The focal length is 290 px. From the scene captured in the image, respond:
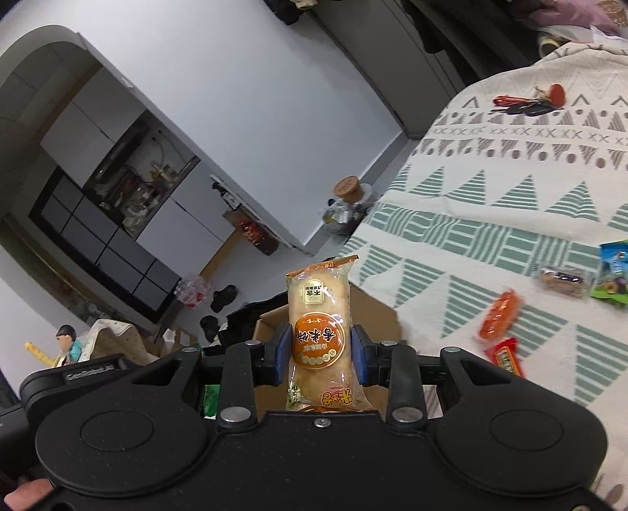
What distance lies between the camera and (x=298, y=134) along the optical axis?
4.323 ft

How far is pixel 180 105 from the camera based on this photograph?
1039mm

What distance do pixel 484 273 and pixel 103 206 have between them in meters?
3.066

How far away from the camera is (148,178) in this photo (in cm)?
239.7

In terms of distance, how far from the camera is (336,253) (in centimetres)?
137.4

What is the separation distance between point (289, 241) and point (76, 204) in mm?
2371

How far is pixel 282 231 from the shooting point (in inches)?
58.34

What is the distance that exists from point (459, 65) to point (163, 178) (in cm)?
227.9

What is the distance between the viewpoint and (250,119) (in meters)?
1.199

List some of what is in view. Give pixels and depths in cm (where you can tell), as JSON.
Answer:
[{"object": "blue-green bag", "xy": [614, 273]}, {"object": "orange snack", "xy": [499, 315], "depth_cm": 22.7}, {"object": "small clear-wrapped snack", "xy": [562, 280]}, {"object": "rice cracker pack", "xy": [320, 334], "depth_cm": 12.8}, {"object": "box", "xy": [373, 311], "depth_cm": 27.5}, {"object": "red snack", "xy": [506, 356], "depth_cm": 20.2}]

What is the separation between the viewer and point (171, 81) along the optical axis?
983mm

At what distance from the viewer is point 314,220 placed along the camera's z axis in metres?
1.471

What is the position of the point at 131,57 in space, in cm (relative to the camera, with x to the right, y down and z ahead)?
(-84.1, -88.9, 85.4)

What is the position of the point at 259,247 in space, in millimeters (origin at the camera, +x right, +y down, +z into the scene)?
(-387, -72, 1792)

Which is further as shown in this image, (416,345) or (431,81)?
(431,81)

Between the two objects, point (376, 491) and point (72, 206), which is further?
point (72, 206)

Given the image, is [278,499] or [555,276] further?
[555,276]

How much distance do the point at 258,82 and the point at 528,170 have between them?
1.239 metres
